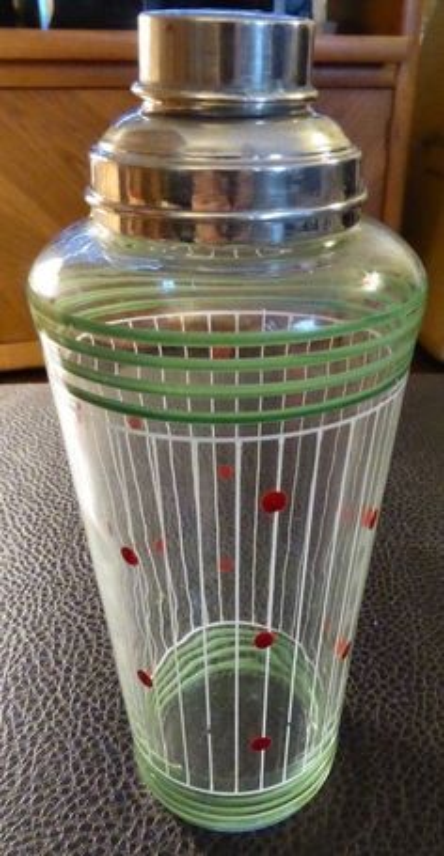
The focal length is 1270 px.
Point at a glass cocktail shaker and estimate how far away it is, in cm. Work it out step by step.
Pixel: (228, 409)
Endpoints: (222, 14), (234, 826)
Span in the image = sqrt((234 - 222)^2 + (826 - 14)^2) = 812 px
Real span ≈ 22.2 cm
Distance from the camera = focal length * real span / span in the image = 1270 * 22.2 / 812 = 34.7 cm
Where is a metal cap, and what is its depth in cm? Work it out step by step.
Pixel: (224, 138)
Endpoints: (113, 125), (360, 155)
Span in the image = sqrt((360 - 113)^2 + (155 - 125)^2) = 249 px
Real span ≈ 6.3 cm
Distance from the camera = focal length * real span / span in the image = 1270 * 6.3 / 249 = 32.1 cm
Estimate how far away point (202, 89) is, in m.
0.32
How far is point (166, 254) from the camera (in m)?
0.33
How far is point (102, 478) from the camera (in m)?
0.37
